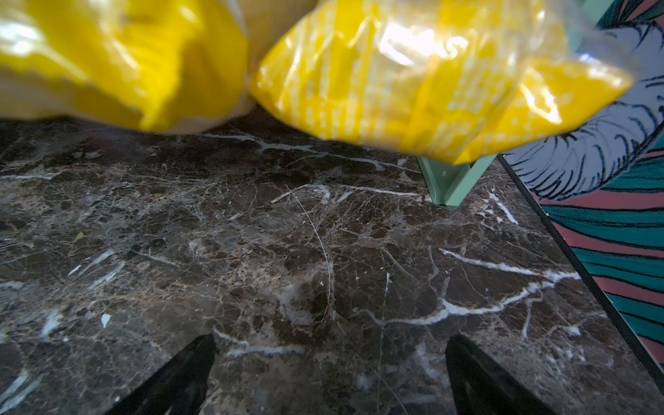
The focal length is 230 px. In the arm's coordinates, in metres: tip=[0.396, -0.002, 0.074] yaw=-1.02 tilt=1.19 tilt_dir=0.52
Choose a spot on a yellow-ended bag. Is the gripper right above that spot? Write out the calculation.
Yellow-ended bag: pixel (450, 81)
Spot straight below the gripper: (320, 375)
Error right in the picture ≈ 0.021 m
Error up in the picture ≈ 0.029 m
Picture right, in the arm's axes = (cos(yaw), sin(yaw)) = (cos(-1.02), sin(-1.02)) = (0.523, -0.852)
Picture up, in the arm's axes = (-sin(yaw), cos(yaw)) = (0.852, 0.523)
Move = error right * picture right + error up * picture up = 0.021 * (0.523, -0.852) + 0.029 * (0.852, 0.523) = (0.036, -0.003) m
Goal = tip + move = (0.396, -0.002) + (0.036, -0.003) = (0.432, -0.005) m
Length of the move = sqrt(0.036^2 + (-0.003)^2) = 0.036 m
Lined up (within 0.02 m)? 0.036 >= 0.02, so no
